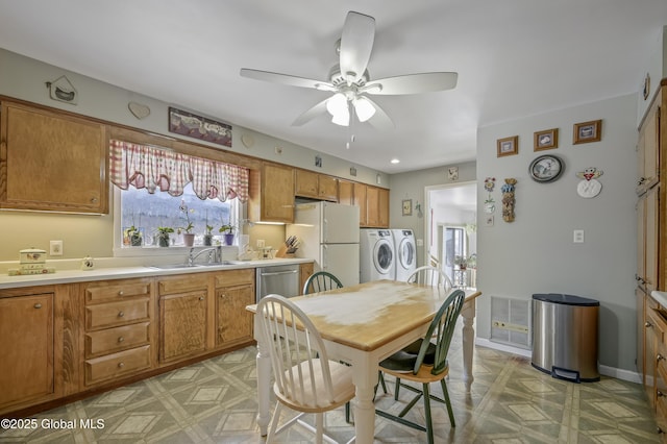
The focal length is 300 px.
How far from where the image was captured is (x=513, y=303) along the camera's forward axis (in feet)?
10.1

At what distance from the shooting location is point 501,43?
189cm

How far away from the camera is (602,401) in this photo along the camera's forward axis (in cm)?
216

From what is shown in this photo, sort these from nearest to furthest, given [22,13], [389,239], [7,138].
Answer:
[22,13], [7,138], [389,239]

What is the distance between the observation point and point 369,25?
137 centimetres

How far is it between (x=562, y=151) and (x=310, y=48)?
2.54m

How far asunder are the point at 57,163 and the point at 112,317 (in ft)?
4.00

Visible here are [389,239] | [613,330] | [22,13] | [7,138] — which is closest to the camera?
[22,13]

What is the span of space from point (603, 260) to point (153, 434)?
3.66 metres

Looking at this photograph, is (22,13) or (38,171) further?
(38,171)

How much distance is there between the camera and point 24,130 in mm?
2100

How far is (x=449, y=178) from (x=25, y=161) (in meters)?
5.08

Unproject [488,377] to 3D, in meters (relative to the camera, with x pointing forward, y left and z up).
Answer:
(2.51, -1.29, -1.30)

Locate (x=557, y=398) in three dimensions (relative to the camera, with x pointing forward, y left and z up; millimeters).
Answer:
(2203, -1641, -1296)

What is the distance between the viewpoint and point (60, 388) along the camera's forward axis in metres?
2.02

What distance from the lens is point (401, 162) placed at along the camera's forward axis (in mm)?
4953

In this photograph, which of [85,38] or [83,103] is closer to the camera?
[85,38]

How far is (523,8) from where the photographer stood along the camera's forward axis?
5.24ft

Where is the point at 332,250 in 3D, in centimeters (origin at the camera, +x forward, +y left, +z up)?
(396, 1, -38)

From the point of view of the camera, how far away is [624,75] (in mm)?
2264

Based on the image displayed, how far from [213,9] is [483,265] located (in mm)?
3255

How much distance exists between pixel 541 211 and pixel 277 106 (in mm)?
2754

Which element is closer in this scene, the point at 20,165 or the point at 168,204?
the point at 20,165
